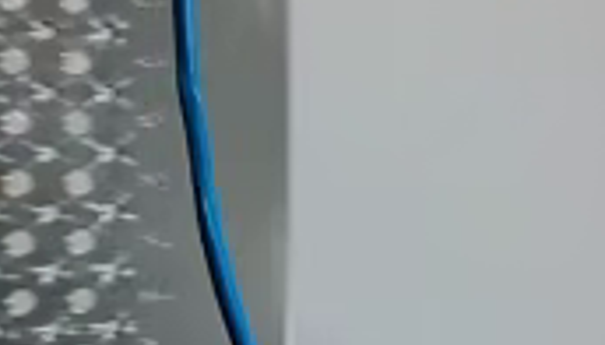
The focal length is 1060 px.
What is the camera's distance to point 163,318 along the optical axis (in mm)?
362

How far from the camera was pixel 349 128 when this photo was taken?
0.38 meters

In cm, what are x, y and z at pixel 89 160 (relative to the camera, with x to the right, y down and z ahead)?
(-7.2, -0.4, 35.8)

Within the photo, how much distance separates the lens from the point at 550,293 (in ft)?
1.30

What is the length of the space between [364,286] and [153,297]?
0.250ft

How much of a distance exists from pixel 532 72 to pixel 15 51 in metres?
0.18

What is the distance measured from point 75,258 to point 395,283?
115mm

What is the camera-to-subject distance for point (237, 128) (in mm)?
371

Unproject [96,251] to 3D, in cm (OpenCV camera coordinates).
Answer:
(-7.0, 2.7, 35.8)

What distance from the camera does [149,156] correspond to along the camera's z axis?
36.3cm

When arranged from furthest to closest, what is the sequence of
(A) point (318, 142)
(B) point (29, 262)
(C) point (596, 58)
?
(C) point (596, 58)
(A) point (318, 142)
(B) point (29, 262)

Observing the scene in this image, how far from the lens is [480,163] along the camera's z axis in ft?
1.29

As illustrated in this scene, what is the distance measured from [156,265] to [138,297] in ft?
0.04

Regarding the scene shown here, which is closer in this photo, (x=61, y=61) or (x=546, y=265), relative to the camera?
(x=61, y=61)

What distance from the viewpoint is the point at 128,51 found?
36.3 cm

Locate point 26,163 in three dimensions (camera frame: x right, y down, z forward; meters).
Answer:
(-0.092, -0.003, 0.353)

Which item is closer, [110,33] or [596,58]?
[110,33]

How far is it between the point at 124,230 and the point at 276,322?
0.203ft

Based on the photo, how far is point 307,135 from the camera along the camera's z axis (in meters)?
0.38

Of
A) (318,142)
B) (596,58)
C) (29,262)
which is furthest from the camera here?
(596,58)

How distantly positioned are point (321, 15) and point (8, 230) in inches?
5.18

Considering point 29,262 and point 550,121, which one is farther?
point 550,121

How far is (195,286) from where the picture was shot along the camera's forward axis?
36.5cm
